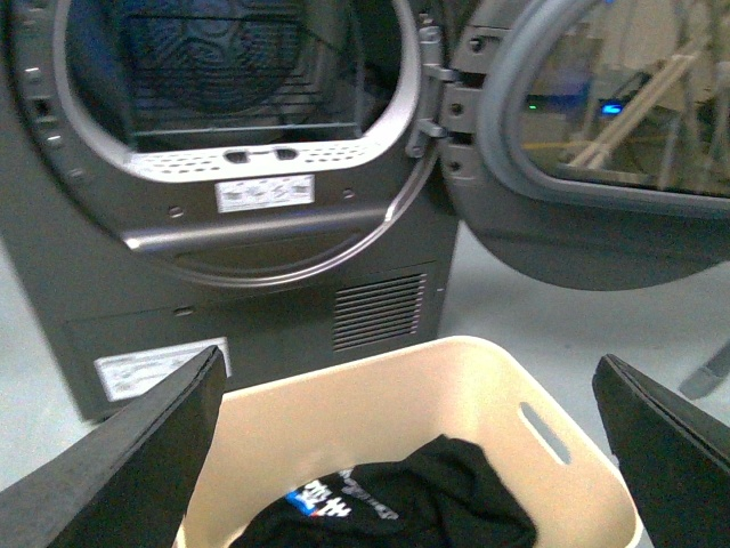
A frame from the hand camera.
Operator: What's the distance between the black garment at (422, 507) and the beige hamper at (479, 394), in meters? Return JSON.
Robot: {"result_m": 0.133}
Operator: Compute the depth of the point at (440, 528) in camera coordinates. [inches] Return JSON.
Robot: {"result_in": 18.0}
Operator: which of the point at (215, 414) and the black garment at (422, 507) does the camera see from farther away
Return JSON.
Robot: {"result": "black garment at (422, 507)"}
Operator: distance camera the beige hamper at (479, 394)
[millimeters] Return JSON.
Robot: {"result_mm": 507}
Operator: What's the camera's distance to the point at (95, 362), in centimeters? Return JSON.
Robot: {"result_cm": 58.7}
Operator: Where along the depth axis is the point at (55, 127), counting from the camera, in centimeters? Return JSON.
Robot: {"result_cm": 45.1}
